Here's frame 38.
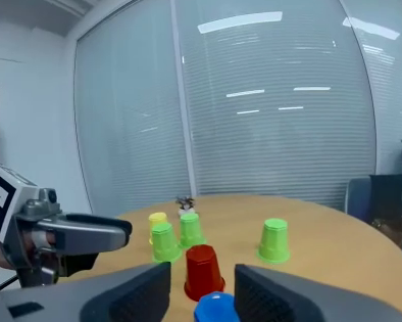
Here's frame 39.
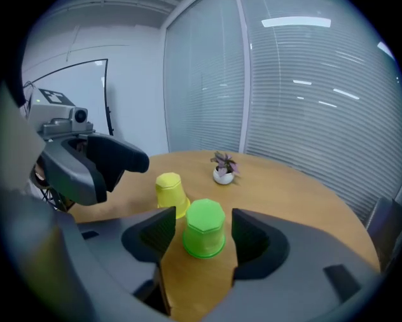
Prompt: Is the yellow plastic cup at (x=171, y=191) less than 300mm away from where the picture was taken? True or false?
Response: true

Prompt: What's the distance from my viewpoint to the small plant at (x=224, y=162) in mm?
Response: 258mm

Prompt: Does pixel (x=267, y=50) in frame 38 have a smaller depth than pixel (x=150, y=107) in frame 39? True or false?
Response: true

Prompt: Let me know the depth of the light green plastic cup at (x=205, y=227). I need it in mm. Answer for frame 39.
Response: 96mm

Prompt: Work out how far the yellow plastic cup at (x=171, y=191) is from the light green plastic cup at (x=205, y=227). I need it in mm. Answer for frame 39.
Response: 90mm

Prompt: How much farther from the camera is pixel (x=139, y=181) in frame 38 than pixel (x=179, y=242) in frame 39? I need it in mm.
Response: 903mm

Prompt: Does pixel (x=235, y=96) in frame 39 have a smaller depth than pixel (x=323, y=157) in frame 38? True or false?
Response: true

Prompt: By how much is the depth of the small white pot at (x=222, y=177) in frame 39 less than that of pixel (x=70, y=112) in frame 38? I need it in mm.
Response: 922mm

